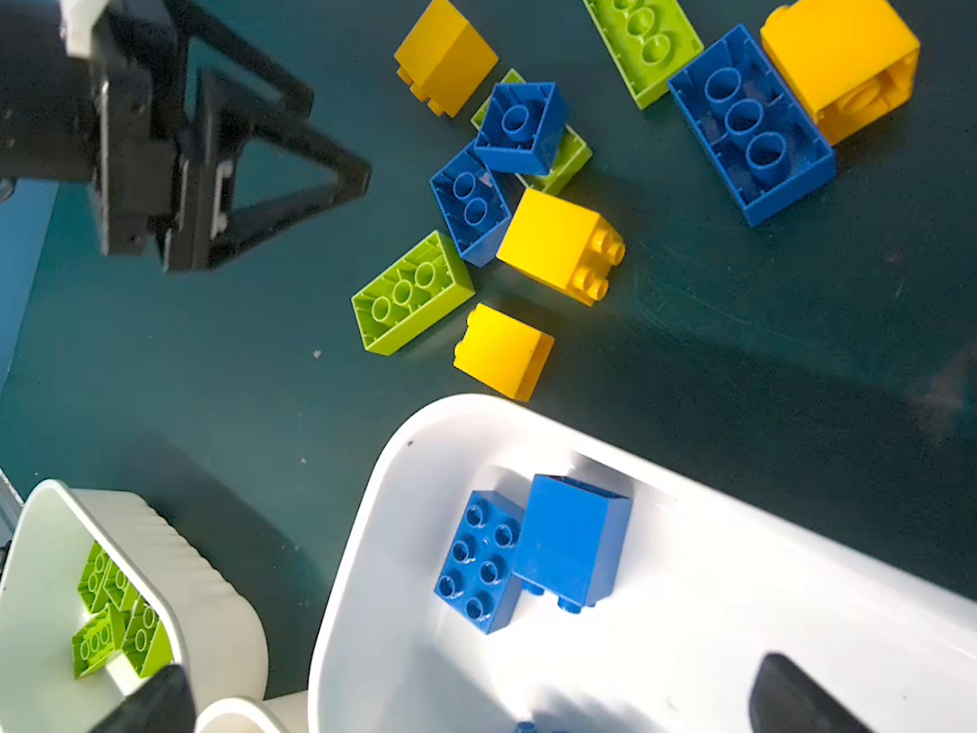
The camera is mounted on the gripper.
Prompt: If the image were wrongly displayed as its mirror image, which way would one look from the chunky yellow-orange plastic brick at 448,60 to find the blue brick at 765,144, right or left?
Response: left

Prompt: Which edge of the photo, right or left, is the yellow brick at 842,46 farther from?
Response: left

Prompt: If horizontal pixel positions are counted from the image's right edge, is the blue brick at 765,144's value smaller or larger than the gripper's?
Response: smaller

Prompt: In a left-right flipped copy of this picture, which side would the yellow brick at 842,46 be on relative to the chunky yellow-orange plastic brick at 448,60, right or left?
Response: left

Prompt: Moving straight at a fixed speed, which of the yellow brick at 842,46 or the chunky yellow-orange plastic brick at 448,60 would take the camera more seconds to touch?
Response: the chunky yellow-orange plastic brick

